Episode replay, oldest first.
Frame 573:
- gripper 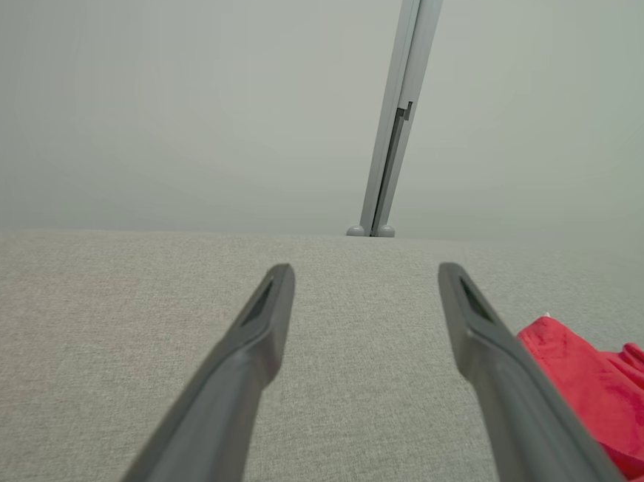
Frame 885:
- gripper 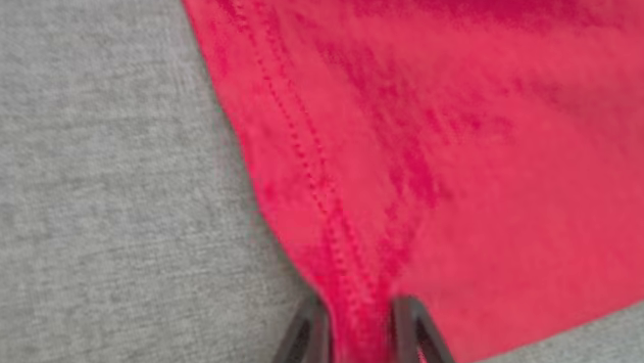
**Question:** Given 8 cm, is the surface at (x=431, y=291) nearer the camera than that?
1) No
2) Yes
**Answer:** 1)

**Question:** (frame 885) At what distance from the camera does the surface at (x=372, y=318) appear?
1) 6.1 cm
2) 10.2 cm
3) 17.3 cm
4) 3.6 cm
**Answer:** 2)

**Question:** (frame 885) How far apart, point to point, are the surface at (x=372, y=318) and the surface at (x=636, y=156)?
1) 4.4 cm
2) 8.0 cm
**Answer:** 2)

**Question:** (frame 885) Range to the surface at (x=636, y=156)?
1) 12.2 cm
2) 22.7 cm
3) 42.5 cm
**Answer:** 1)

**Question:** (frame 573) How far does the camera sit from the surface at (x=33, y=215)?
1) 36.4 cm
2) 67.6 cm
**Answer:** 2)

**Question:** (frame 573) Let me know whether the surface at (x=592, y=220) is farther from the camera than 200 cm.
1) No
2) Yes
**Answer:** 1)

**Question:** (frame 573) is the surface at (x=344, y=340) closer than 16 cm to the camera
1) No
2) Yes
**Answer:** 1)

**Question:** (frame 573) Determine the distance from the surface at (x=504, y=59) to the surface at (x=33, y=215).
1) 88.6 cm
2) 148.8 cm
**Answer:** 1)

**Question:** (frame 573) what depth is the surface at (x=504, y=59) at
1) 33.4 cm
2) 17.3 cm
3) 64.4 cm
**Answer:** 3)

